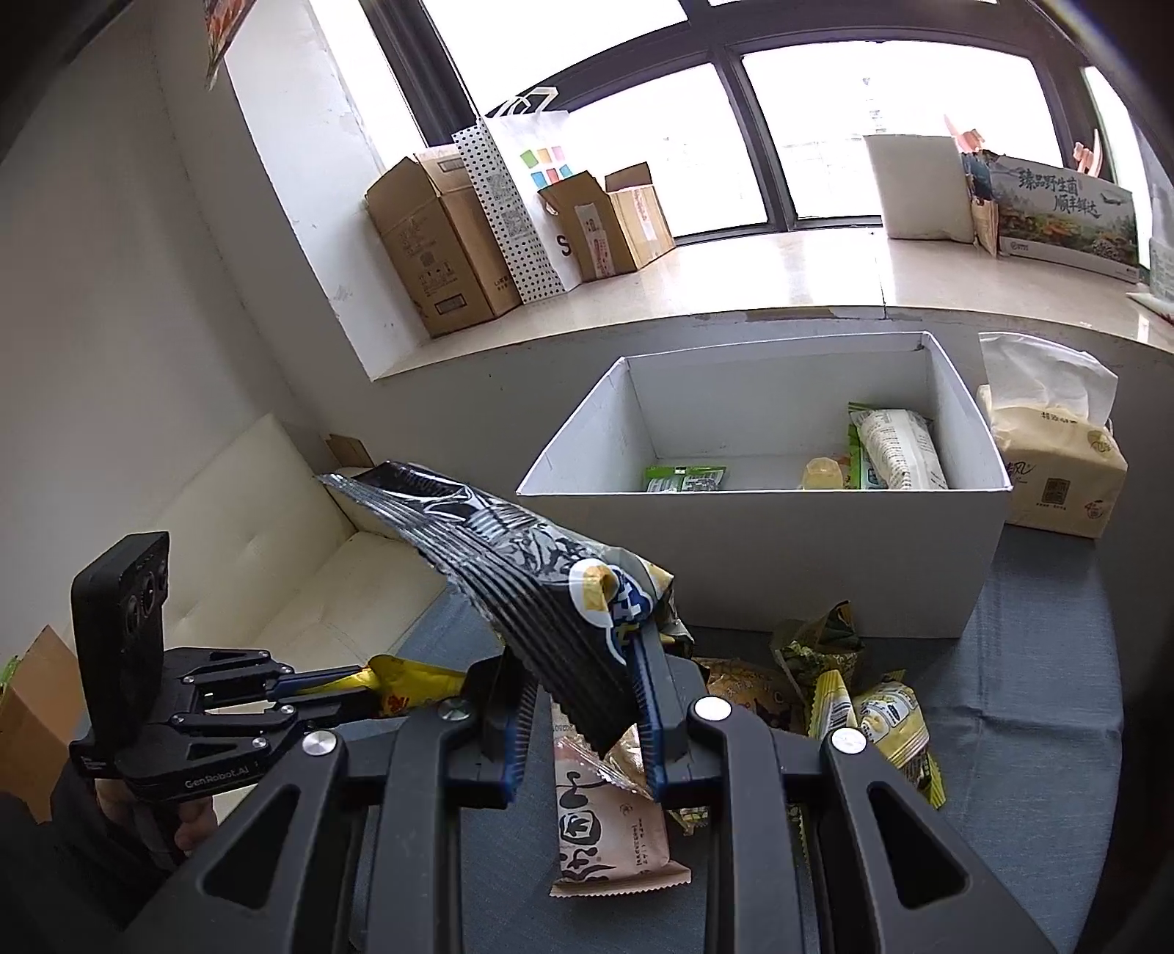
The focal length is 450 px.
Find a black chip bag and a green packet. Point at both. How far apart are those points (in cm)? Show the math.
Black chip bag: pixel (564, 597), depth ≈ 9.0 cm
Green packet: pixel (658, 478), depth ≈ 42.5 cm
Offset in the image plane ≈ 9.2 cm
Depth offset = 42.5 - 9.0 = 33.5 cm
Straight-line distance = sqrt(offset in the image plane^2 + depth offset^2) = sqrt(9.2^2 + 33.5^2) = 34.7 cm
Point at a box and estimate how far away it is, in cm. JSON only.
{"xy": [756, 555], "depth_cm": 23.3}
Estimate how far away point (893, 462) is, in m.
0.236
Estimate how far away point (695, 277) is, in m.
0.572
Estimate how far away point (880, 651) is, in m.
0.227
